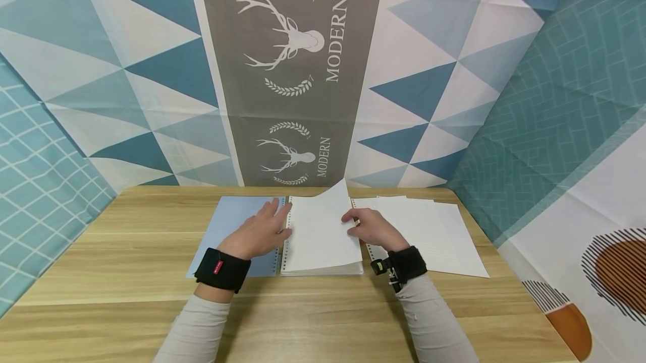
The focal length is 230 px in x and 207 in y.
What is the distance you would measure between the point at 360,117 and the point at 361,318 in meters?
0.475

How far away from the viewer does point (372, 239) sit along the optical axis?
17.08 inches

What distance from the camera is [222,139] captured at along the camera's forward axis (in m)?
0.590

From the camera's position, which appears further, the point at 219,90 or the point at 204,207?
the point at 204,207

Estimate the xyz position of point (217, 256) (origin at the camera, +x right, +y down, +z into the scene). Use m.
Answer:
(-0.169, 0.127, 0.356)

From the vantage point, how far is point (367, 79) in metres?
0.501

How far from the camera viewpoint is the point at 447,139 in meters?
0.632

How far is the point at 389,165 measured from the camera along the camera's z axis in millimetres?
687

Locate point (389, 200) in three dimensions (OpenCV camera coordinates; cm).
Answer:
(18.3, 6.4, 70.8)

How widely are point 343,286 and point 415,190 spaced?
0.420 metres

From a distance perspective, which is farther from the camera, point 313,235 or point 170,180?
point 170,180

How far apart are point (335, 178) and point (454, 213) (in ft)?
1.202

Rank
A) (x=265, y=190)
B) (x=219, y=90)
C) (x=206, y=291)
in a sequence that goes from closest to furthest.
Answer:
(x=206, y=291) → (x=219, y=90) → (x=265, y=190)

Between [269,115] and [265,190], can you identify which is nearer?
[269,115]

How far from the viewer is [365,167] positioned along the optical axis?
2.271 feet

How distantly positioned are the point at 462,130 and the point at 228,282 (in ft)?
2.132

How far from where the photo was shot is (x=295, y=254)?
518mm

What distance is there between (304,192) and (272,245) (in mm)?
307

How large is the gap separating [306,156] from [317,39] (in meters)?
0.304

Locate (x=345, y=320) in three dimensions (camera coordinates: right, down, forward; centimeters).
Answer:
(3.1, 28.8, 43.4)

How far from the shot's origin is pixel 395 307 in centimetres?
46.3

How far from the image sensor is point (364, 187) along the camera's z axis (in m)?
0.739

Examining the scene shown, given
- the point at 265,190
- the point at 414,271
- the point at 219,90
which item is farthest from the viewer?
the point at 265,190
